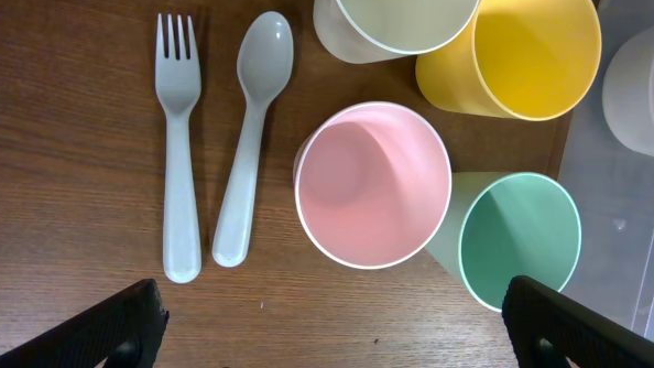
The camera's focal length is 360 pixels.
Operator: Tell me whether the yellow cup near (514, 71) is above or below the gripper axis in the wrist view, and how far. In centimetres, please.
Robot: 2.9 centimetres up
Operator: In a straight line, how far is the green-lined cup near (509, 234) from the fingertips? In centimetres, please.
Robot: 17.8 centimetres
Operator: What left-right shift would put the TCP in line with the yellow cup near (514, 71)? In centimetres, please.
Robot: 11.4 centimetres to the right
Operator: How far should I advance the hand so its fingertips are level with the yellow cup near (514, 71)? In centimetres, please.
Robot: 16.3 centimetres
